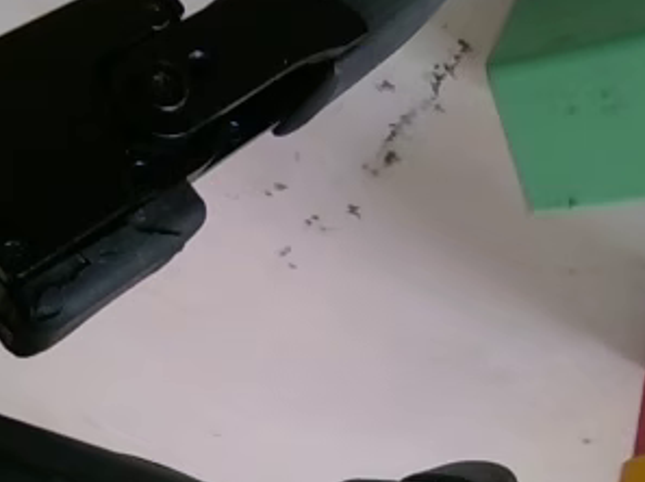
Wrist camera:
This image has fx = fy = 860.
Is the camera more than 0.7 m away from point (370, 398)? no
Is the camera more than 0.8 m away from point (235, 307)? no
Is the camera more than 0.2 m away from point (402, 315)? yes
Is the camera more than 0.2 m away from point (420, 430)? yes
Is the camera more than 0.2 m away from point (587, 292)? yes
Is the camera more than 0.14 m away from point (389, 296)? yes
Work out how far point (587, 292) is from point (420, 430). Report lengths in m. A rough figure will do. 0.12
